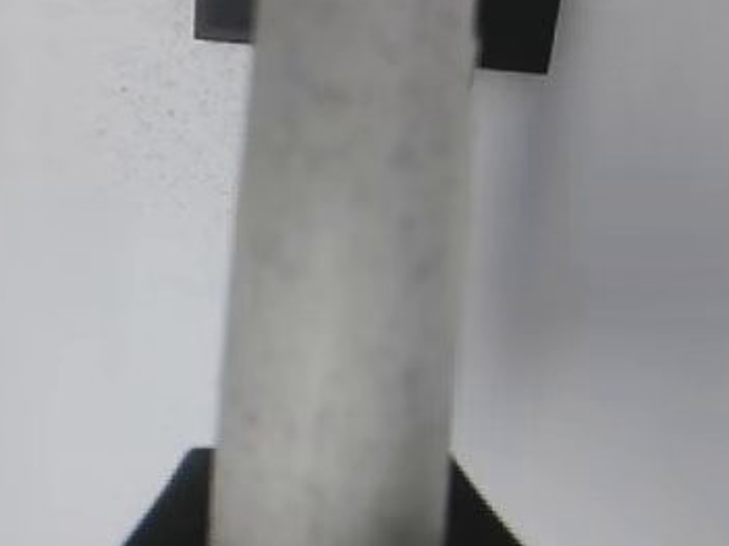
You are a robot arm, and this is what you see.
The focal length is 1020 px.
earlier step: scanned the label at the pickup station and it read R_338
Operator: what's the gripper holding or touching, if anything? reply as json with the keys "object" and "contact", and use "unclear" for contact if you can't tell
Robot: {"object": "long pale grey piece", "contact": "unclear"}
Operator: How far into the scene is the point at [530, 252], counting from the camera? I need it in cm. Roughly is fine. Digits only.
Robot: 25
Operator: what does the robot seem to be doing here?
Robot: handling an object up close
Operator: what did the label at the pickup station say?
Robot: R_338
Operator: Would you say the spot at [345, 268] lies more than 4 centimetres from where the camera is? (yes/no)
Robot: Yes
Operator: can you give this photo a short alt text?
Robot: blurry wrist-camera close-up of a long grey shape over a pale surface
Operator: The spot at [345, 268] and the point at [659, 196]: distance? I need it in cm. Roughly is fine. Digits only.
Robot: 17
